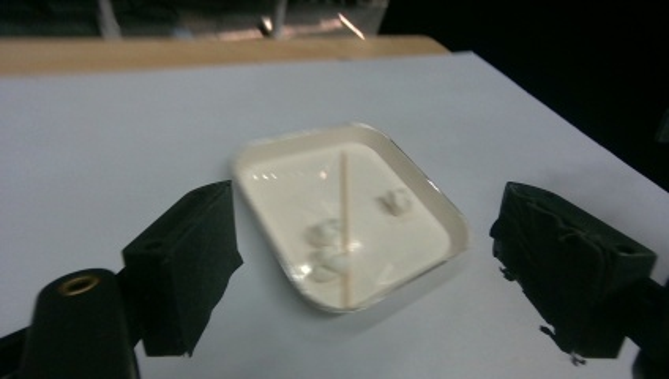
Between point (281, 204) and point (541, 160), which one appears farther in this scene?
point (541, 160)

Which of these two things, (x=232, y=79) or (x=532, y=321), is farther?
(x=232, y=79)

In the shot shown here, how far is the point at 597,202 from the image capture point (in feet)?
1.225

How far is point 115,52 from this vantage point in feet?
1.201

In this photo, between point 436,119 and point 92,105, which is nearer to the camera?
point 92,105

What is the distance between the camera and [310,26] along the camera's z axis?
6.590 feet

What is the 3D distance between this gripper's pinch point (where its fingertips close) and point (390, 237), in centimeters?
15.5

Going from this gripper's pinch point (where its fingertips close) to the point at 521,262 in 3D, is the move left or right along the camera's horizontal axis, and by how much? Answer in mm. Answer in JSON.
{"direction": "right", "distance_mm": 37}

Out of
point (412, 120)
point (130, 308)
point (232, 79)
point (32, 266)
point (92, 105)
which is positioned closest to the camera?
point (130, 308)

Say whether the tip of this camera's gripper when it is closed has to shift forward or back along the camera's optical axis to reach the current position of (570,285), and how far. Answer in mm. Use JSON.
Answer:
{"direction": "back", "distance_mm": 44}

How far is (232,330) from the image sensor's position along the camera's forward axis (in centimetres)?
18.9

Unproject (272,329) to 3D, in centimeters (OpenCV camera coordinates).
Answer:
(-3.6, 7.9, 19.5)

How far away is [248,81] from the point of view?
357 millimetres

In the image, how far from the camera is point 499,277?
26.6cm

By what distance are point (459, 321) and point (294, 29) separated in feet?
6.565

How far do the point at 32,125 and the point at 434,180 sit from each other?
327 mm

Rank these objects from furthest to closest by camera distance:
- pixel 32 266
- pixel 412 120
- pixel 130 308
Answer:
1. pixel 412 120
2. pixel 32 266
3. pixel 130 308

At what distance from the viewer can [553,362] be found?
0.228 m

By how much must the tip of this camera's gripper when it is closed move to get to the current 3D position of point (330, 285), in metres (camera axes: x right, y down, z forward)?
(-0.012, 0.054, 0.108)

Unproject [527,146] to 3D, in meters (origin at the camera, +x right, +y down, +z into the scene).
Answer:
(0.236, -0.054, 0.416)

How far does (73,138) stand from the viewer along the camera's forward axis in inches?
9.83

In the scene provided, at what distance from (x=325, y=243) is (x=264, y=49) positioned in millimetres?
319

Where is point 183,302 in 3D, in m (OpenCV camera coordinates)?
(-0.030, 0.022, 0.068)

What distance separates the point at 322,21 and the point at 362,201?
2.103m

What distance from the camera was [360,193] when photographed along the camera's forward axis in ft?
0.937

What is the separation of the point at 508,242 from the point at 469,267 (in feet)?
0.626

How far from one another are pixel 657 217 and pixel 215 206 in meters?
0.498
